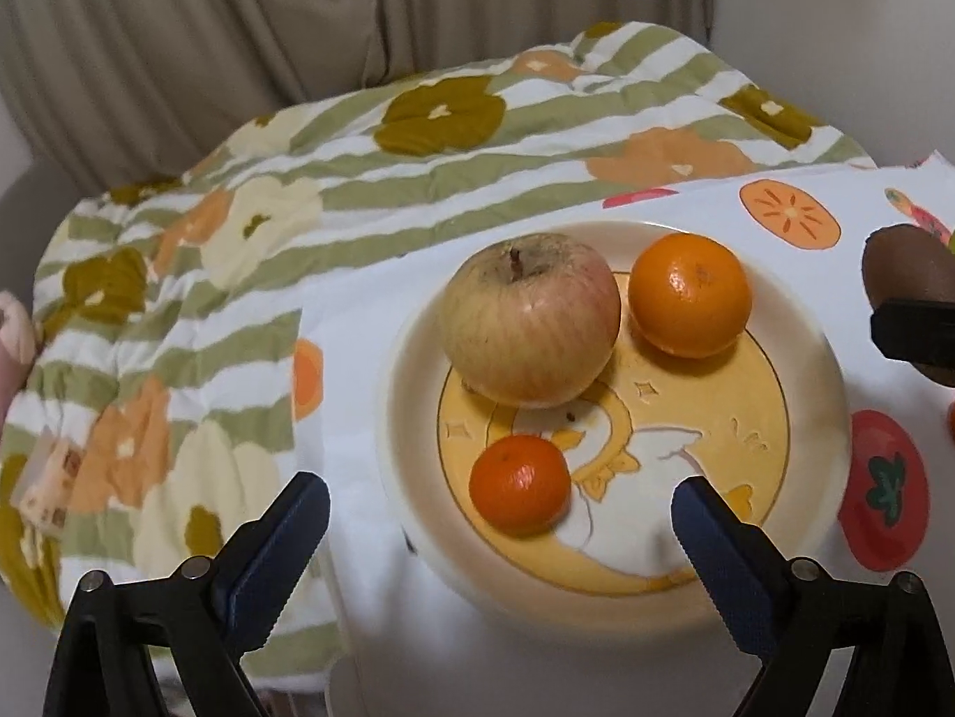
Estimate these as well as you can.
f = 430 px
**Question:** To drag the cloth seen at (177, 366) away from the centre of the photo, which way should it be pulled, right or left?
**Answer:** left

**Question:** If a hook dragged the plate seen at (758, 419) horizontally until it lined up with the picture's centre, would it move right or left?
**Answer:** left

